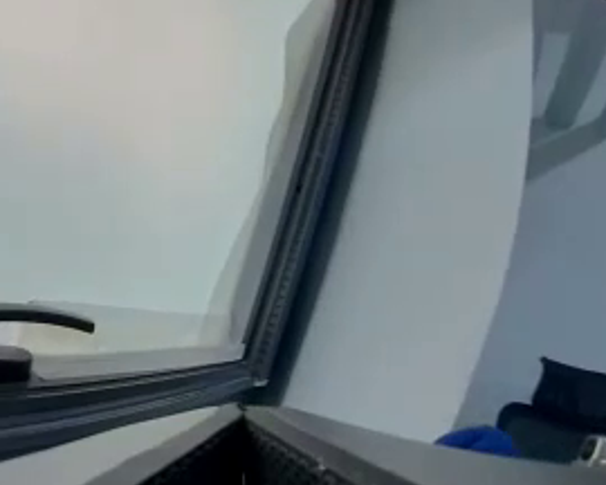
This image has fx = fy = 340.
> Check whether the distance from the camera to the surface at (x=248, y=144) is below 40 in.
Yes
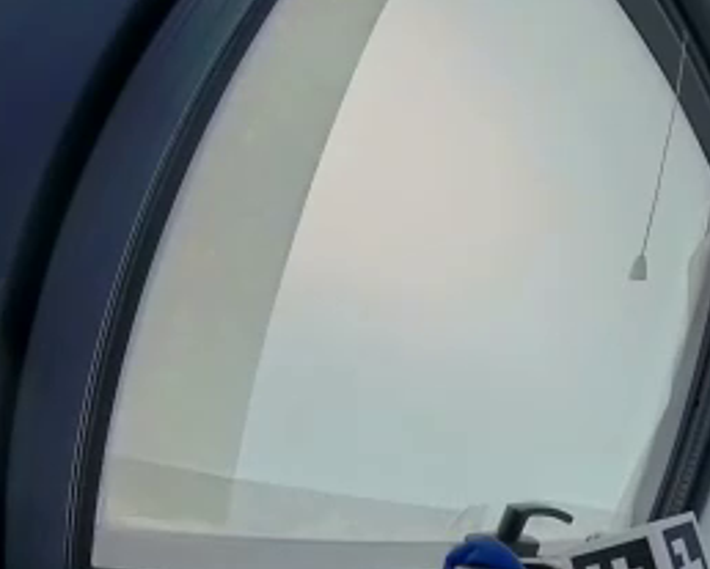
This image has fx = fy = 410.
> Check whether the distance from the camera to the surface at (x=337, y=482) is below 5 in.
No
